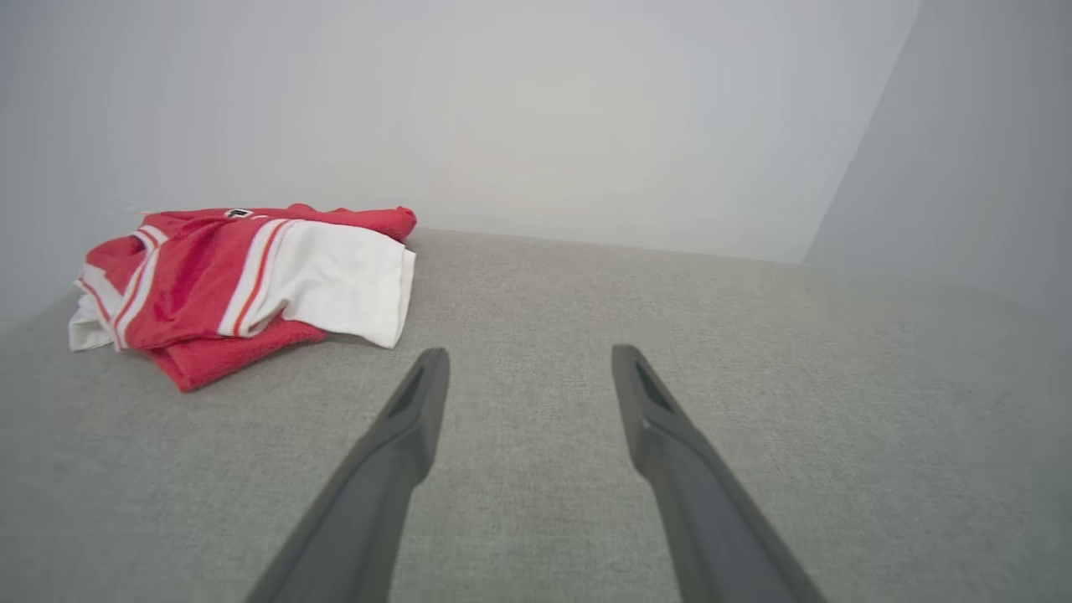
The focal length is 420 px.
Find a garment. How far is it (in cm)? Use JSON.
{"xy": [242, 280], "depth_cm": 26.2}
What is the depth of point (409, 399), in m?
0.086
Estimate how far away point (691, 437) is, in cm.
7.4
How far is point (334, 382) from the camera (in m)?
0.248
